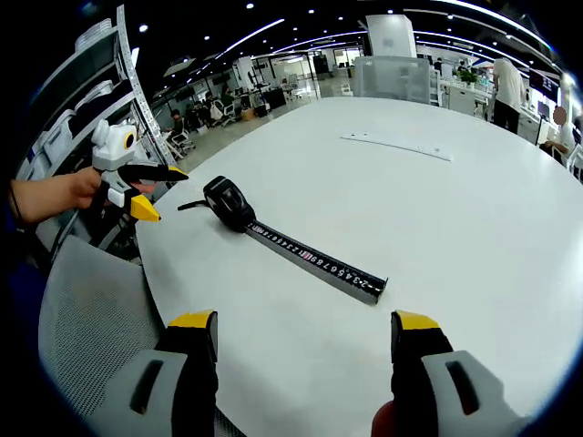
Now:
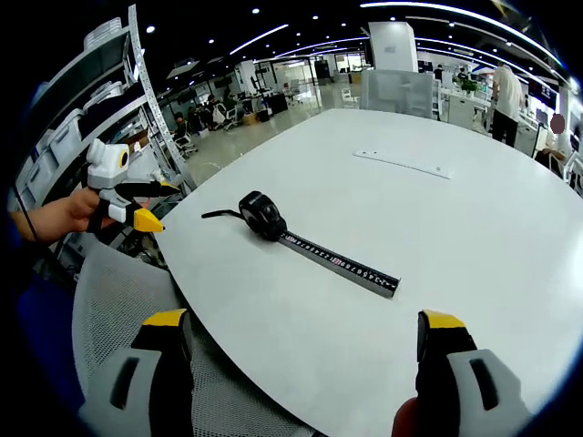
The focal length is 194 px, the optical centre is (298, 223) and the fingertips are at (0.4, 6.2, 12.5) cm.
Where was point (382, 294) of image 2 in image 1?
[364, 300]
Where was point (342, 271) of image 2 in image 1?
[314, 269]
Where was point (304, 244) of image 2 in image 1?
[271, 235]
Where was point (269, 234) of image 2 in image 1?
[235, 224]
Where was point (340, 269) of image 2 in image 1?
[311, 266]
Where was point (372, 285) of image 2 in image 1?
[350, 288]
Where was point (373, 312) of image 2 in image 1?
[353, 318]
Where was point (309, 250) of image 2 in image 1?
[276, 242]
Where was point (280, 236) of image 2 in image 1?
[247, 226]
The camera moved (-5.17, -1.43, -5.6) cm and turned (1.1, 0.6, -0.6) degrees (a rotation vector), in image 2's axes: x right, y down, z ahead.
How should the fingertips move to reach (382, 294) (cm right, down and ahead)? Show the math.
Match in image 1: (364, 300)
Lens distortion: too large to triangulate
Depth by eye ≈ 24.7 cm
Right of the camera ≈ 12.0 cm
Down from the camera ≈ 10.1 cm
Offset = (right, down, depth) − fingertips = (12.0, 10.1, 24.7) − (0.4, 6.2, 12.5) = (11.6, 3.9, 12.2) cm
Between the fingers? no
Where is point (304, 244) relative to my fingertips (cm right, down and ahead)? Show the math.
Match in image 1: (271, 235)
Lens distortion: small
Corrected for the turn = (271, 235) rotated by (-1.1, -0.6, 0.6) degrees = (269, 238)
Disparity in x = 269 − 304 = -35 px
Pixels from centre = 269 − 298 = -29 px
Depth = (focal length × move right − pixels from centre × move ahead) ÷ disparity = (194 × (-5.17) − (-29) × (-5.6)) ÷ (-35) = (-1002.98 − 162.4) ÷ (-35) = -1165.38 ÷ (-35) = 33.3 cm
Right of the camera = (x − centre x) × depth ÷ focal length = (304 − 298) × 33.3 ÷ 194 = 1.0 cm
Down from the camera = (y − centre y) × depth ÷ focal length = (244 − 223) × 33.3 ÷ 194 = 3.6 cm
Offset = (right, down, depth) − fingertips = (1.0, 3.6, 33.3) − (0.4, 6.2, 12.5) = (0.6, -2.6, 20.8) cm
Between the fingers? no
